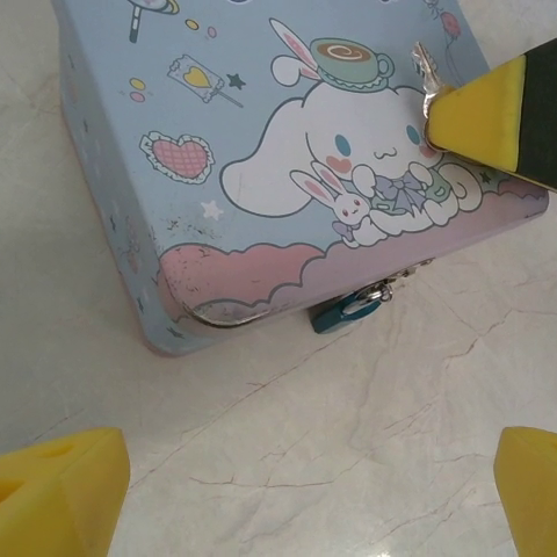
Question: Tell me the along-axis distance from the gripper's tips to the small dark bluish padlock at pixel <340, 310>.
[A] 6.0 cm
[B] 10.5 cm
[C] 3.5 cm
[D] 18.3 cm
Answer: B

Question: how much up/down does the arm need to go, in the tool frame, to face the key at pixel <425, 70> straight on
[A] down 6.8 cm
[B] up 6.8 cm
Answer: B

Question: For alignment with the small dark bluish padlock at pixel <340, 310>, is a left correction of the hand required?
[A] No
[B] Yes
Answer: A

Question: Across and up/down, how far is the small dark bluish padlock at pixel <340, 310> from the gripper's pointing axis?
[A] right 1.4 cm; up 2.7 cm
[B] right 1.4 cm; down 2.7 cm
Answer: B

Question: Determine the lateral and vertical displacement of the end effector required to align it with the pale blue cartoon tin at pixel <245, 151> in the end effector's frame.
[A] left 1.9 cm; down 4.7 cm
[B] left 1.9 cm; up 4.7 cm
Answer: B

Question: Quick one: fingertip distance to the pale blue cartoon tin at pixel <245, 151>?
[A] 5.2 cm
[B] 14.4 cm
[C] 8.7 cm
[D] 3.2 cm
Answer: C

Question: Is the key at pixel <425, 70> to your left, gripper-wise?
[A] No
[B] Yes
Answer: A

